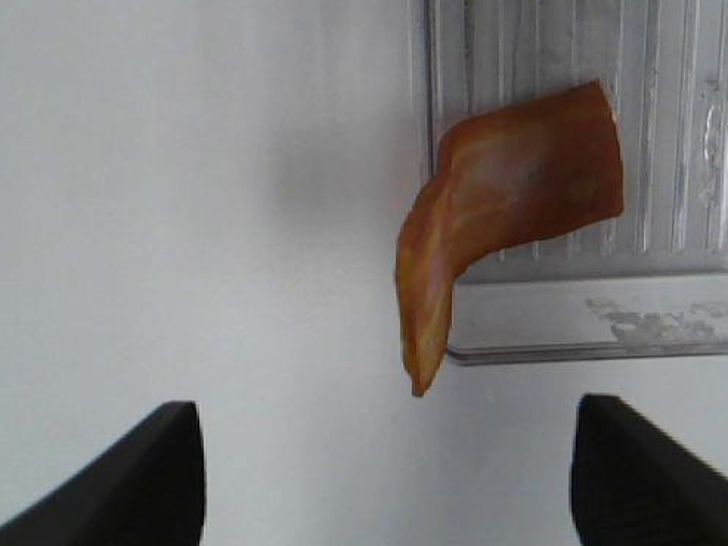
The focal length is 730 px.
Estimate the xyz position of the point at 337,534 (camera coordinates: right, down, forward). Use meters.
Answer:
(-0.009, 0.093, 0.263)

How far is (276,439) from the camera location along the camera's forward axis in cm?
25.4

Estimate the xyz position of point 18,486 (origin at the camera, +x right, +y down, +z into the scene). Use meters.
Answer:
(-0.119, 0.074, 0.259)

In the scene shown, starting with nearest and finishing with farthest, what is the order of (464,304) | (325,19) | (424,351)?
(424,351), (325,19), (464,304)

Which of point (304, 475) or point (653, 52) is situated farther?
point (304, 475)

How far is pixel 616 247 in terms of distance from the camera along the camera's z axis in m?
0.233

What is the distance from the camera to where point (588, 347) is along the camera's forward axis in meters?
0.194

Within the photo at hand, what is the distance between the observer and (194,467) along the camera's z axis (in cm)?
11.5

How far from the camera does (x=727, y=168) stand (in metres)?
0.226

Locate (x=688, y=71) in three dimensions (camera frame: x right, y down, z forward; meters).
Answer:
(0.099, -0.061, 0.219)

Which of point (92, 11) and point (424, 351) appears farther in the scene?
point (92, 11)

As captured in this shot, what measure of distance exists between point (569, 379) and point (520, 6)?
122 mm

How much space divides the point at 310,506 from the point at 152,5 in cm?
17.3

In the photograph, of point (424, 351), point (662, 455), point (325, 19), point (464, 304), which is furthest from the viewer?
point (464, 304)

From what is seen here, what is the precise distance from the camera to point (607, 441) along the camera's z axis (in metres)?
0.104

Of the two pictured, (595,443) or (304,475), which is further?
(304,475)

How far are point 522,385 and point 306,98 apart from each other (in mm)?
119

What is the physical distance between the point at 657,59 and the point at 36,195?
19.6 centimetres

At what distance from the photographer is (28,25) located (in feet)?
0.719

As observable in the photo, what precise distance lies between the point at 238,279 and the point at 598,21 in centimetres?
13.8

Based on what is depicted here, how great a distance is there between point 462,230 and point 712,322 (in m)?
0.075

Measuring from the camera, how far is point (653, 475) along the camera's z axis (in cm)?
9.1

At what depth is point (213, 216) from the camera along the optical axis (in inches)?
9.20
